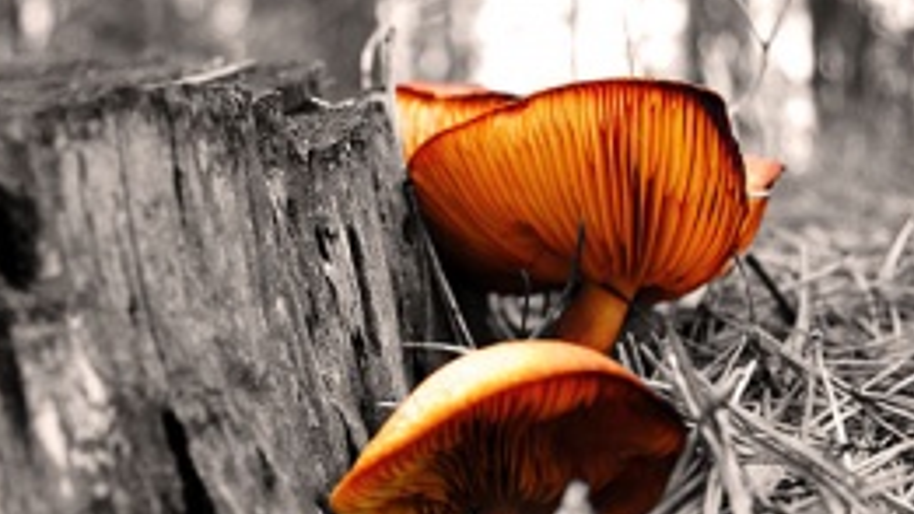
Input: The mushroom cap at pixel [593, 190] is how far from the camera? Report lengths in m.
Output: About 0.294m from the camera.
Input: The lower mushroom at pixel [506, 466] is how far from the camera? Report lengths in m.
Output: About 0.266m from the camera.
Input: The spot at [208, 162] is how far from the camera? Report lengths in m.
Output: About 0.254m from the camera.
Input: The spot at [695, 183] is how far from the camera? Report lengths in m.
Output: About 0.288m from the camera.
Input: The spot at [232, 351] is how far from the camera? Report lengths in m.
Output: About 0.251m from the camera.
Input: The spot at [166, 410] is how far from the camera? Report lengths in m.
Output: About 0.237m from the camera.
